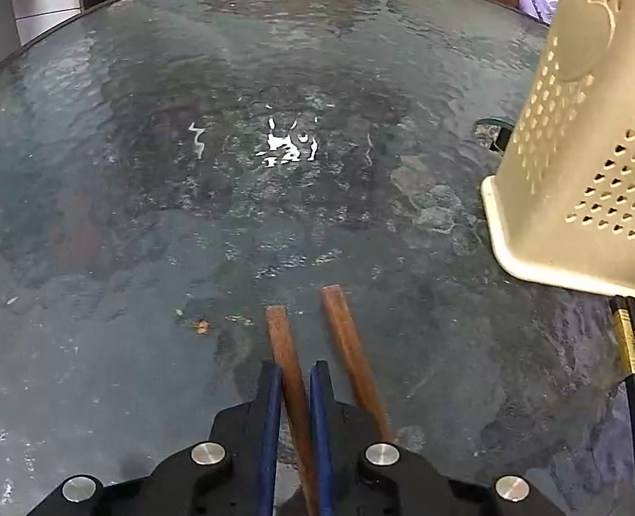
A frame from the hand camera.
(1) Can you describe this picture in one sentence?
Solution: A black and blue gripper is at two brown wooden sticks over a dark, shiny glass-like tabletop, with a beige perforated container on the right.
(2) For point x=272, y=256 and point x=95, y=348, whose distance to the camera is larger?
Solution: point x=272, y=256
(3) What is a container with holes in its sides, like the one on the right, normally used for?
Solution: Holding and draining utensils
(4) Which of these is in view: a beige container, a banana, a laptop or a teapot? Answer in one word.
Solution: Container
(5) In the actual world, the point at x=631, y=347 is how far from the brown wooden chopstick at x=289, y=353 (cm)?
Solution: 15
